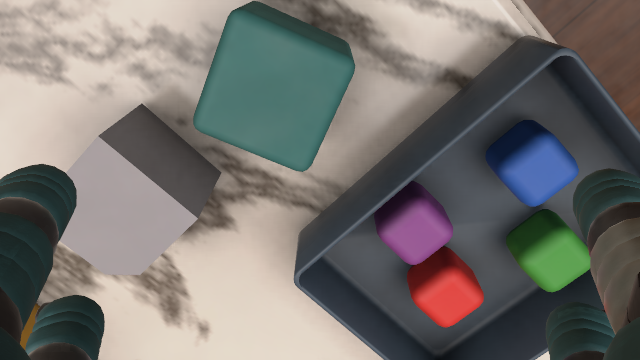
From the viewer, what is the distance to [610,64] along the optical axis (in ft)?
3.903

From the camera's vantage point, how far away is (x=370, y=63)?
277mm

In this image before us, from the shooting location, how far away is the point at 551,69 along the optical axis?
0.892 feet

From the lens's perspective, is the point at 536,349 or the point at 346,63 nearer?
the point at 346,63

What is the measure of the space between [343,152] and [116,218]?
0.129 m

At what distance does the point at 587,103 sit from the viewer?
0.269 metres

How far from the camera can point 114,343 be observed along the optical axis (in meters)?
0.356

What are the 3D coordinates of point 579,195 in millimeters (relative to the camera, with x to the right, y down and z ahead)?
(59, 4, 114)

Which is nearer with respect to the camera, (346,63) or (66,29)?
(346,63)

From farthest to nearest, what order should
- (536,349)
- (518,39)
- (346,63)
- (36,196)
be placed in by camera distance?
1. (536,349)
2. (518,39)
3. (346,63)
4. (36,196)

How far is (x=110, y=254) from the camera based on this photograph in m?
0.257

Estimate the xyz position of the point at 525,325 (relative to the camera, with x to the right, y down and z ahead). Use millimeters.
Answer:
(128, 91, 313)

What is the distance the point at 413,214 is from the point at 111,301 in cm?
21.5

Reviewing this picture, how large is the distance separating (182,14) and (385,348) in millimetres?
222

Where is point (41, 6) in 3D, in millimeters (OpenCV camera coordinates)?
(-148, -92, 268)

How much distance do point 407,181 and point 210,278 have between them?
6.18 inches

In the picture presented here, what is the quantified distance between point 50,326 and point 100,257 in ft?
0.480

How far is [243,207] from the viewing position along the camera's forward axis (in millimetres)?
313

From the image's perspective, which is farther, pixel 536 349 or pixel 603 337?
pixel 536 349

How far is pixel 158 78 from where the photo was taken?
282 mm

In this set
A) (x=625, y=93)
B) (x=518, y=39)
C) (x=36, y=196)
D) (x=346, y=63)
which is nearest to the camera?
(x=36, y=196)

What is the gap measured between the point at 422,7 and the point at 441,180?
0.099 m

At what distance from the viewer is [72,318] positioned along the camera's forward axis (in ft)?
0.405
